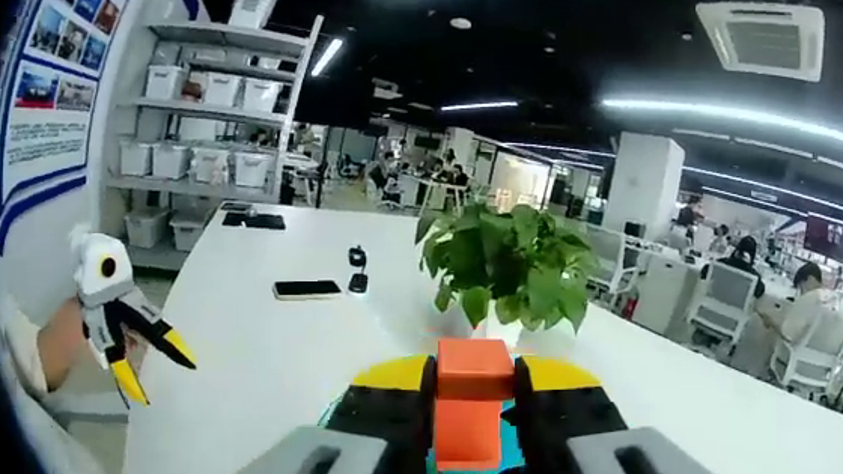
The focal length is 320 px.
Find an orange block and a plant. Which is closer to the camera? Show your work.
Orange block: pixel (473, 405), depth ≈ 12.1 cm
Plant: pixel (506, 262), depth ≈ 53.5 cm
Compare the depths: 12.1 < 53.5
Closer to the camera: orange block
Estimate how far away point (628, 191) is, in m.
5.036
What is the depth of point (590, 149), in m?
5.886
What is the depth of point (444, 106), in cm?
581.0
